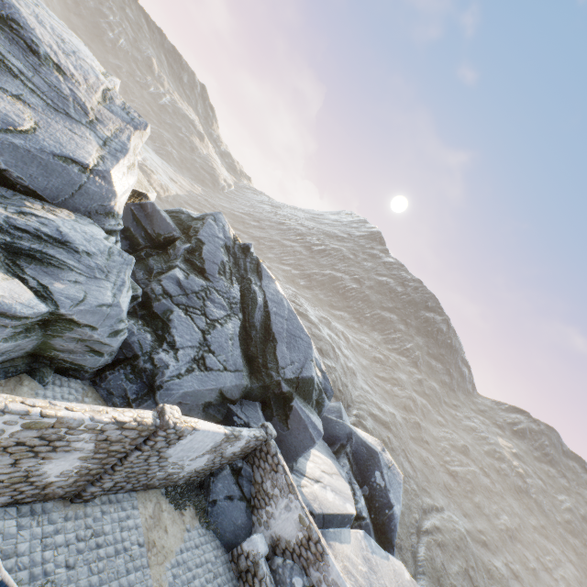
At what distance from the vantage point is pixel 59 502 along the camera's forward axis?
7305 millimetres

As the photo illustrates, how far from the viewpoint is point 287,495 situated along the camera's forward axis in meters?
11.4

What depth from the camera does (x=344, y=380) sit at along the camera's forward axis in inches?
1618

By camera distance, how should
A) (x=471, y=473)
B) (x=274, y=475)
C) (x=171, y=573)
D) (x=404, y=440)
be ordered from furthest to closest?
(x=471, y=473) → (x=404, y=440) → (x=274, y=475) → (x=171, y=573)

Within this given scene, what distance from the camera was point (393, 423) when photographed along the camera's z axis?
4481 cm

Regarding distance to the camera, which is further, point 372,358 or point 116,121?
point 372,358

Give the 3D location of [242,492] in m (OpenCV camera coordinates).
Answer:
(-2.04, 7.99, 11.75)

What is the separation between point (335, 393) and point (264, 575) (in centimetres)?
2553

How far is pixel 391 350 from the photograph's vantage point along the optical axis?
7644cm

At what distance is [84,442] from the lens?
6.36m

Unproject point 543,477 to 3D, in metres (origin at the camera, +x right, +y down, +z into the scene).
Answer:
(60.46, 44.49, 71.00)

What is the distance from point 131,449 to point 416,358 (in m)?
80.8

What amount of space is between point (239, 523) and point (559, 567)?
6820cm

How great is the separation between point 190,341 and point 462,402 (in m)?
88.8

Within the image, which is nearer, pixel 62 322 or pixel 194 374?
pixel 62 322

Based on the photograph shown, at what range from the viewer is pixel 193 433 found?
8.66 meters

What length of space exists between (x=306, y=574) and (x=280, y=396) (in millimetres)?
6803

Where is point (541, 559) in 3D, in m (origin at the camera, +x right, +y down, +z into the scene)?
(38.99, 41.73, 46.12)

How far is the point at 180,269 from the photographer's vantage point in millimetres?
14180

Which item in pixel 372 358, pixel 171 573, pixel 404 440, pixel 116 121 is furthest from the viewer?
pixel 372 358

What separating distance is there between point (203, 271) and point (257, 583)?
1268cm

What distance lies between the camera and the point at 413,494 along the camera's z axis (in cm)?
3447

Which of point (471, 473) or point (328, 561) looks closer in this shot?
point (328, 561)
